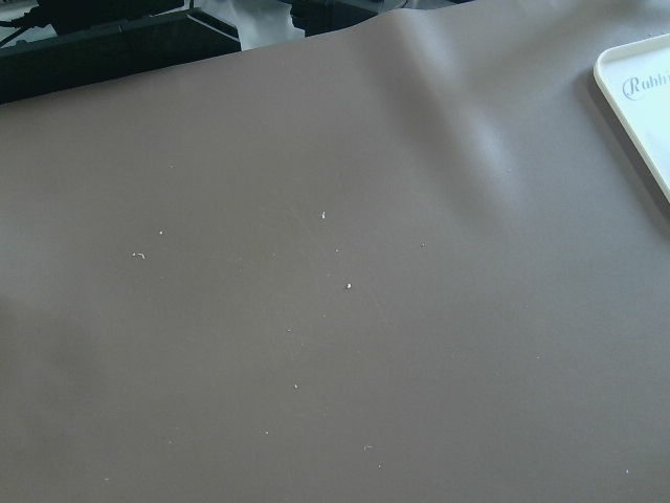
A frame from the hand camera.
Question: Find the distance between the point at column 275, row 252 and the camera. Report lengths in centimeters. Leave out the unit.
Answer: 43.7

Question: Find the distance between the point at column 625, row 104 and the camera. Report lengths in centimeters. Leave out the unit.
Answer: 52.0

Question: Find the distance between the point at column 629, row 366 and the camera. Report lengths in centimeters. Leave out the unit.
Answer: 42.6

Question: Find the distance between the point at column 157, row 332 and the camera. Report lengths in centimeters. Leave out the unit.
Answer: 40.6

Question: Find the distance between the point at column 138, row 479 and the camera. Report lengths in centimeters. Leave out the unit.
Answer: 36.9

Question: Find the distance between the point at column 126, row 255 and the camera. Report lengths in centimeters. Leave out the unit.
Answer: 42.7

